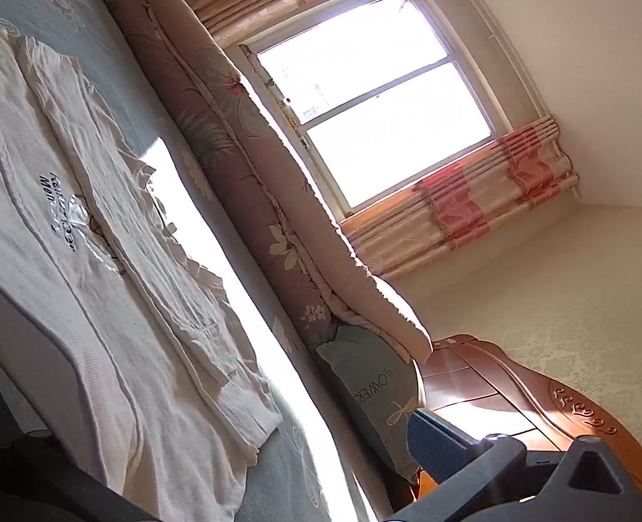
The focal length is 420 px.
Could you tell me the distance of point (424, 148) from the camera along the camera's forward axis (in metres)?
2.808

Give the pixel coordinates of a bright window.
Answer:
(390, 91)

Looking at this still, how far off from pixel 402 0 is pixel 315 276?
8.635 feet

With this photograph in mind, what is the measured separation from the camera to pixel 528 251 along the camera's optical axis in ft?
8.462

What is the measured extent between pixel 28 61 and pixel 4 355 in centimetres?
37.3

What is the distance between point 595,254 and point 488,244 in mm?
852

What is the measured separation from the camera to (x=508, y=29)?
99.19 inches

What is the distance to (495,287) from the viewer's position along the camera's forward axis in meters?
2.389

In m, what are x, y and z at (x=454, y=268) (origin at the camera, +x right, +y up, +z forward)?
(0.901, -0.032, 2.761)

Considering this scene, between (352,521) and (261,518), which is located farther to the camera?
(352,521)

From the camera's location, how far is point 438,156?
2.815 meters

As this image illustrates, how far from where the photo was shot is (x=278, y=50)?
268.7 centimetres

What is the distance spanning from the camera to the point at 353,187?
2.804 meters

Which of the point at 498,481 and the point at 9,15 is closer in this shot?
the point at 498,481

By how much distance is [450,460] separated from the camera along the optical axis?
9.9 cm

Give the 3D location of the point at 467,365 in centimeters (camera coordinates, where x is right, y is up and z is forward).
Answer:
(58.4, -39.2, 156.2)

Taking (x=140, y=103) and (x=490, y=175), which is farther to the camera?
(x=490, y=175)

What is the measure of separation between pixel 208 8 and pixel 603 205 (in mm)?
2978
